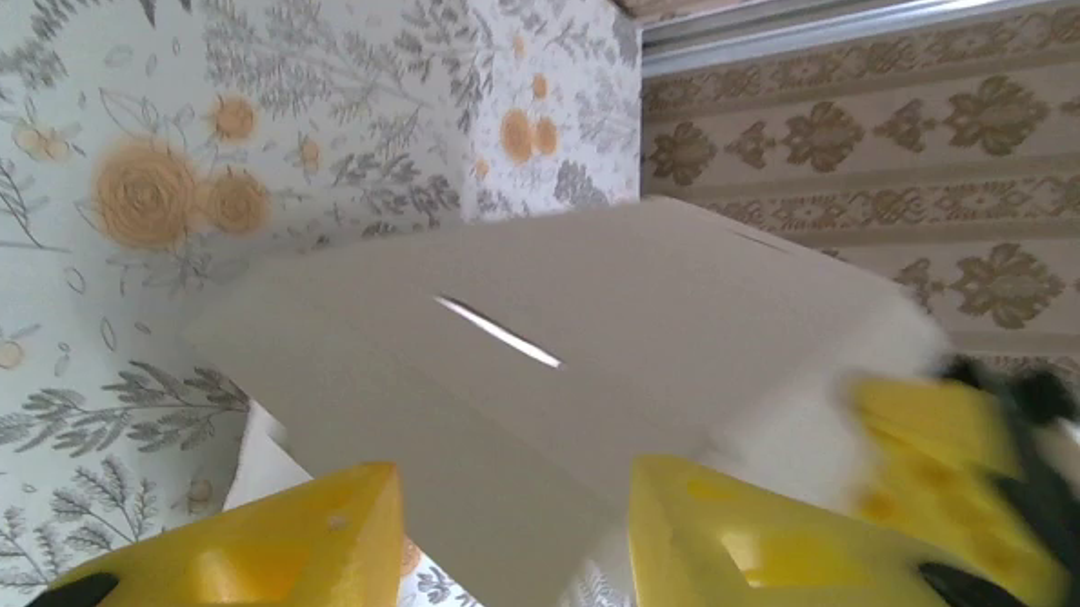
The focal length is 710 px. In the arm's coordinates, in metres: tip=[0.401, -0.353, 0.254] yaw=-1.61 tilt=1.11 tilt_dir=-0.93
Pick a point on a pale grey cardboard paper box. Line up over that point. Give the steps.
Pale grey cardboard paper box: at (702, 333)
Going straight down, the gripper lands: left of the image
Error right in the image ≈ 0.130 m
Error up in the image ≈ 0.021 m
Image right, in the arm's axes = (cos(yaw), sin(yaw)) = (cos(-1.61), sin(-1.61)) = (-0.039, -0.999)
Image up, in the arm's axes = (-sin(yaw), cos(yaw)) = (0.999, -0.039)
Move = error right × image right + error up × image up = 0.130 × (-0.039, -0.999) + 0.021 × (0.999, -0.039) = (0.016, -0.131) m
Target = tip + move = (0.401, -0.353) + (0.016, -0.131) = (0.417, -0.484) m
Length of the move = √(0.016² + (-0.131)²) = 0.132 m
Already lined up (within 0.02 m)? 0.132 ≥ 0.02, so no
